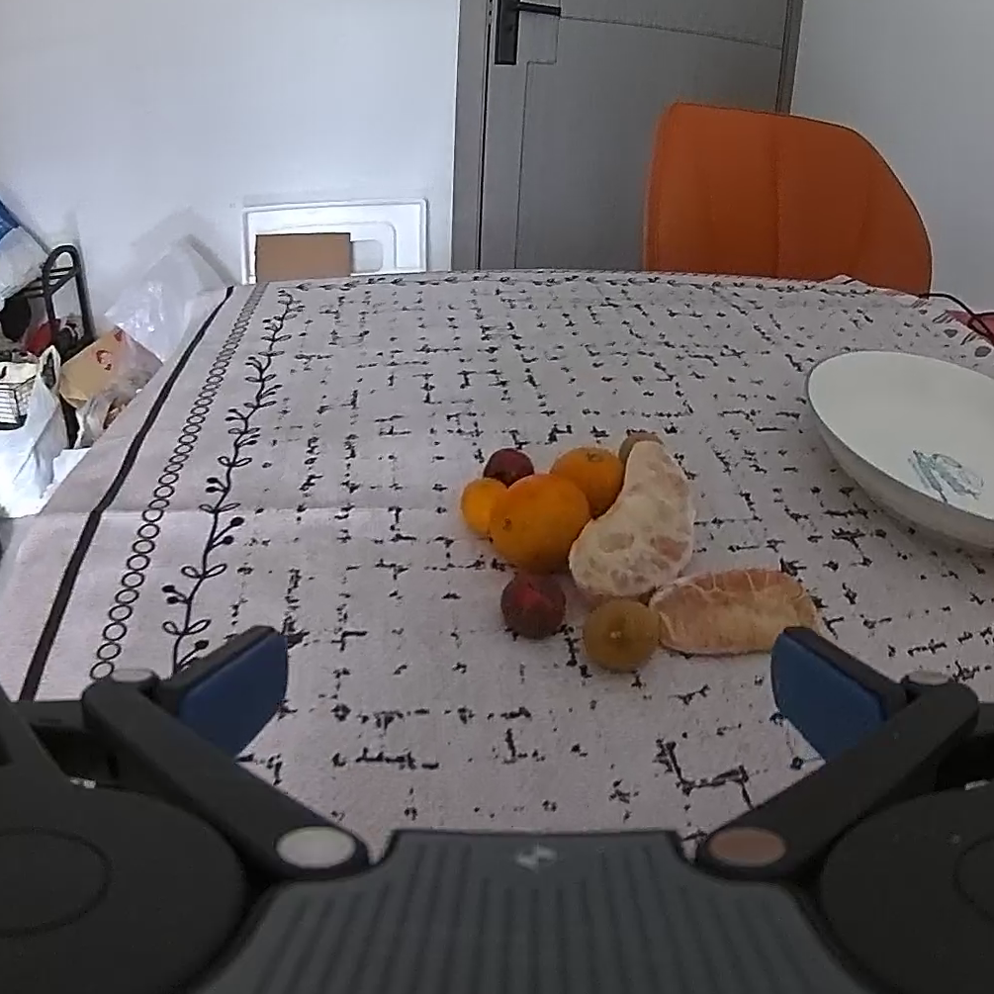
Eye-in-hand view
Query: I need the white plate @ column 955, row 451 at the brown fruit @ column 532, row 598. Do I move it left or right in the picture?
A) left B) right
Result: A) left
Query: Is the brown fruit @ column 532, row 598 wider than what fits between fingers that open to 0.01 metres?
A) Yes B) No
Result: A) Yes
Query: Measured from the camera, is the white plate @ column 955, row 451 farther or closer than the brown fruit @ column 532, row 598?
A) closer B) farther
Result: B) farther
